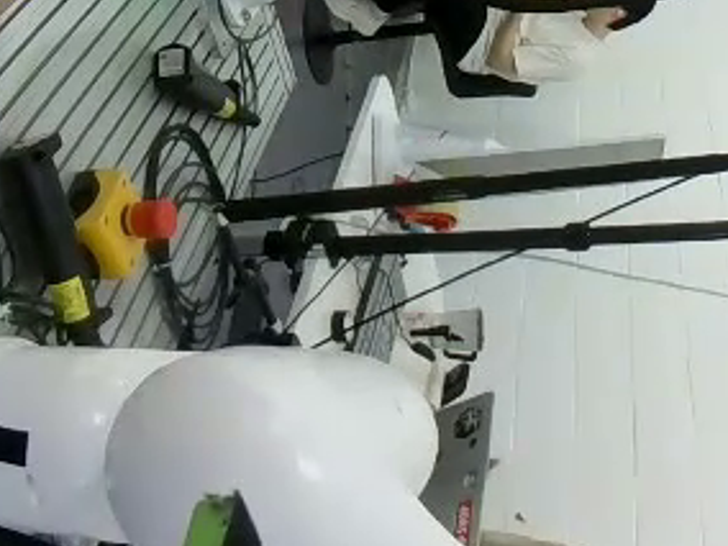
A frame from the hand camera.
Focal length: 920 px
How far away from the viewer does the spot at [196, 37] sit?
From the viewpoint of this photo, the spot at [196, 37] is 1164 mm away.
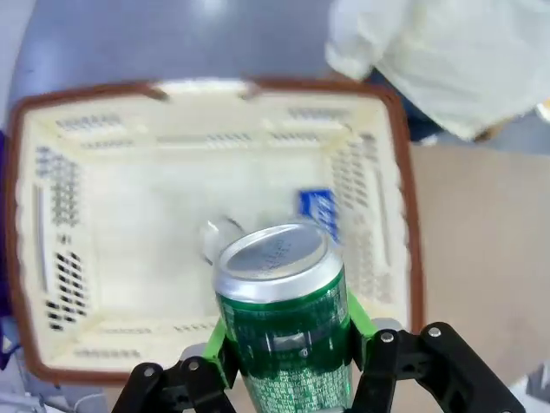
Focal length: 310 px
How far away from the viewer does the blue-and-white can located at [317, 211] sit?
From the viewpoint of this photo, the blue-and-white can located at [317, 211] is 428 mm away.
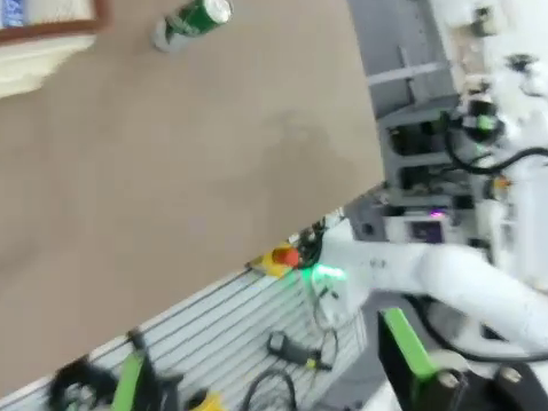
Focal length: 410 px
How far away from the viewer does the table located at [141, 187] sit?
From the viewpoint of this photo, the table located at [141, 187] is 562 mm away.
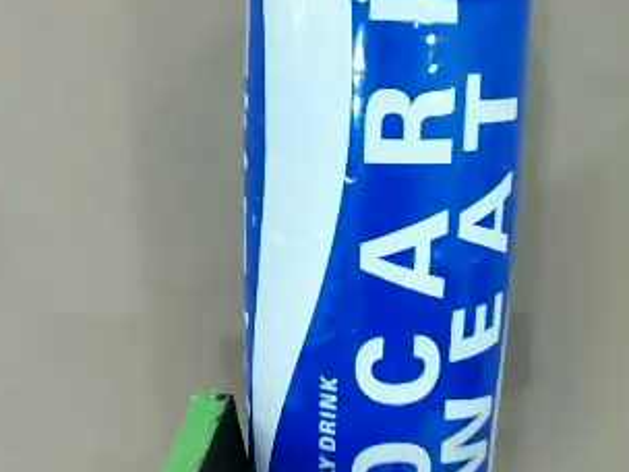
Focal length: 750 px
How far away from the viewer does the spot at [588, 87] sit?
From the viewpoint of this photo, the spot at [588, 87] is 175 mm away.
